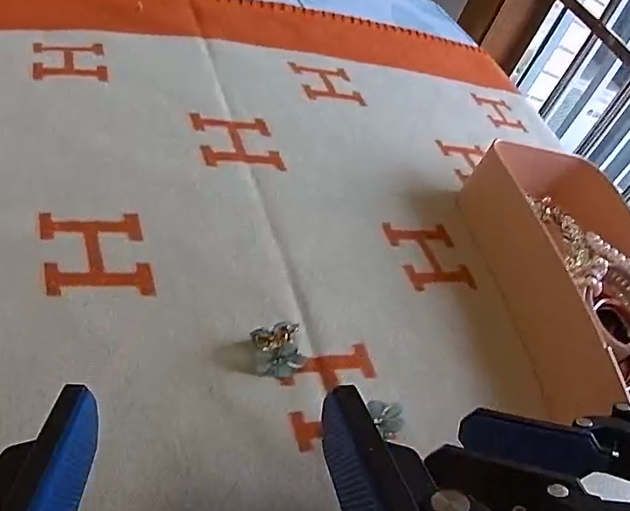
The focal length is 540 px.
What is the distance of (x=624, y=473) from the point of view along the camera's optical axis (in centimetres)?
16.3

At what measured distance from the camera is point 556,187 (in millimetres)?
367

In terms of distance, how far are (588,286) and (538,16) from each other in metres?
0.79

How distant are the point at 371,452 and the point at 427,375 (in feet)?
0.50

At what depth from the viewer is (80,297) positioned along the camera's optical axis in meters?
0.20

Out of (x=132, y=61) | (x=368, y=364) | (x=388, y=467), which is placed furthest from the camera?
(x=132, y=61)

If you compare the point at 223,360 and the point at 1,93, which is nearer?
the point at 223,360

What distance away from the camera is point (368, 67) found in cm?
40.3

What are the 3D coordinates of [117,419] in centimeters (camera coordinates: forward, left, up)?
(17.4, 6.9, -5.9)

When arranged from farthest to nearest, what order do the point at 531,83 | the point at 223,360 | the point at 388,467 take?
1. the point at 531,83
2. the point at 223,360
3. the point at 388,467

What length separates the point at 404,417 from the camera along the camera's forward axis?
0.22 meters

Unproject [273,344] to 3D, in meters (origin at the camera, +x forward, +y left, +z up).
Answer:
(0.207, 0.016, -0.035)

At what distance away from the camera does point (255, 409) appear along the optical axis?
0.20 metres

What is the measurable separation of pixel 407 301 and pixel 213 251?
98mm

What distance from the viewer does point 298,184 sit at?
28.5cm

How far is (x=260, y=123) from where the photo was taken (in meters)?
0.31

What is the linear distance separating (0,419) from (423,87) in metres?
0.38

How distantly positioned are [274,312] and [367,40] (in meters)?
0.30

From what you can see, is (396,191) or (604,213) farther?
(604,213)

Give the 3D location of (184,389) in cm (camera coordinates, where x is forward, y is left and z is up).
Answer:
(19.2, 4.8, -5.1)

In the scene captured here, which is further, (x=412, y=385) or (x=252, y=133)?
(x=252, y=133)

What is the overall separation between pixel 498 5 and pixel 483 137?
1.984 feet

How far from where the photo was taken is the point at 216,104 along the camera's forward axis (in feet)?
1.00
